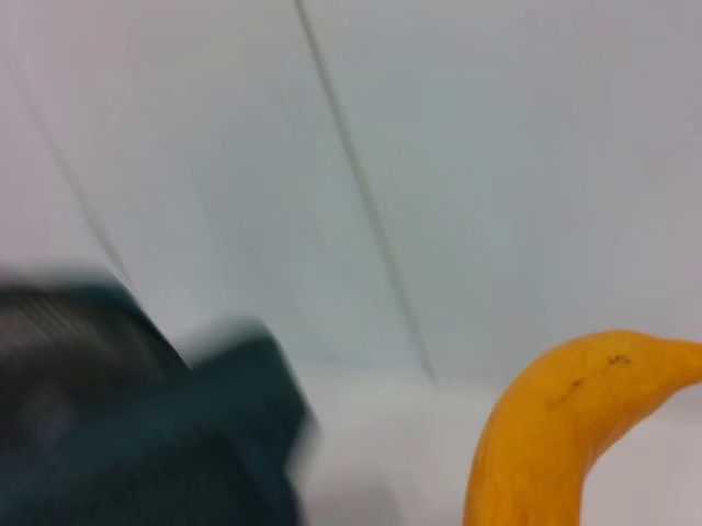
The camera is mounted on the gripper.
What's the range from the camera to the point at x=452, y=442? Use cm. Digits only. 43.3
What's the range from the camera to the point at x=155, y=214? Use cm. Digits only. 59.4
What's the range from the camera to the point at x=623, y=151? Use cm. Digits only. 34.4
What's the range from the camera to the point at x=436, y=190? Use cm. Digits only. 41.9
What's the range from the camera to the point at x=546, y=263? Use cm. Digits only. 40.6
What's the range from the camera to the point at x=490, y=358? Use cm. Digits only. 47.6
